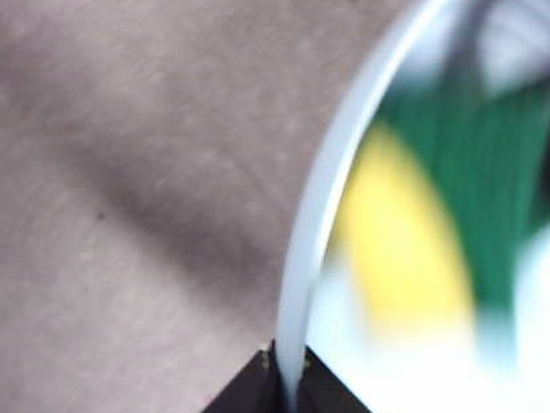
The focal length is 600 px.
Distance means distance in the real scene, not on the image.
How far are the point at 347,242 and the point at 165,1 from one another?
0.145m

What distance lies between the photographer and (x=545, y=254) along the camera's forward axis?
0.185 meters

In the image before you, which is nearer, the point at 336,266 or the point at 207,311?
the point at 336,266

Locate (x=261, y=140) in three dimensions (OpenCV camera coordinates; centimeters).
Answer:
(-0.6, -2.7, 25.1)

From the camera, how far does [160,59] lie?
0.789 feet

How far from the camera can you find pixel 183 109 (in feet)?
0.796

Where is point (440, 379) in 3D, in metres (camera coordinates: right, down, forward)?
(0.046, 0.048, 0.164)

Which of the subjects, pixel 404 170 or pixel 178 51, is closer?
pixel 404 170

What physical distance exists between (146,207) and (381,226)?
119 mm

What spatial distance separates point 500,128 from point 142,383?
6.40 inches

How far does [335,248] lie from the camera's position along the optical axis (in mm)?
142

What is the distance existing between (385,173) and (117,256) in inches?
4.98

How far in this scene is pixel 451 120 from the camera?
0.530 ft

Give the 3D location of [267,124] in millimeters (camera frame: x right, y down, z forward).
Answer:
(-3, -34, 252)

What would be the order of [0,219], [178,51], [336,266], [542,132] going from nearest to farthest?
1. [336,266]
2. [542,132]
3. [0,219]
4. [178,51]

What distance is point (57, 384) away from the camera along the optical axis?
22.8 centimetres

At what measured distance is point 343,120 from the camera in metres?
0.150

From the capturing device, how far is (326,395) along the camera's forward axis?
102 mm

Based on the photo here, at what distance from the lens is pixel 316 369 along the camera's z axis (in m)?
0.113

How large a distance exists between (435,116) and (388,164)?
0.069 feet

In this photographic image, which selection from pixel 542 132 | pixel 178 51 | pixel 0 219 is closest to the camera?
pixel 542 132

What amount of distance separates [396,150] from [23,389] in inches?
6.52

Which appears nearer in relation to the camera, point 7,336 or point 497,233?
point 497,233
